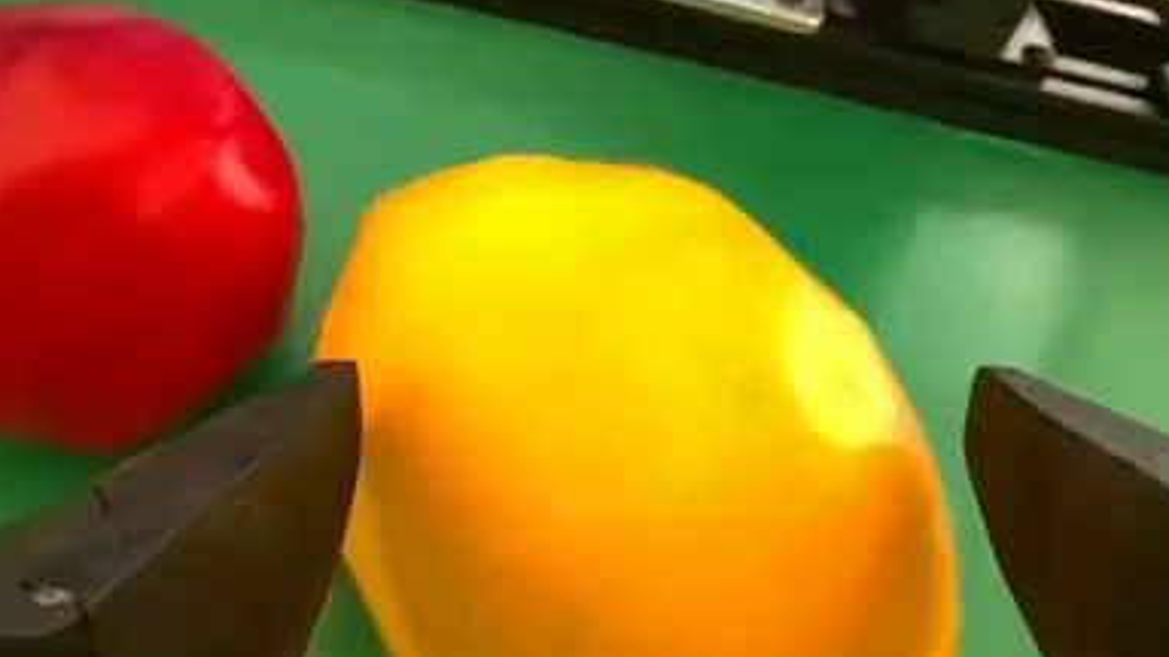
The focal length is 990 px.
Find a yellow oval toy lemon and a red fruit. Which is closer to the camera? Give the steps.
Yellow oval toy lemon: at (652, 545), depth ≈ 9.6 cm
Red fruit: at (44, 223), depth ≈ 12.8 cm
Depths: 9.6 < 12.8
Closer: yellow oval toy lemon
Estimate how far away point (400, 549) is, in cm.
11.3
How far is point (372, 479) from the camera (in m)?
0.116
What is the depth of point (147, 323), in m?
0.136
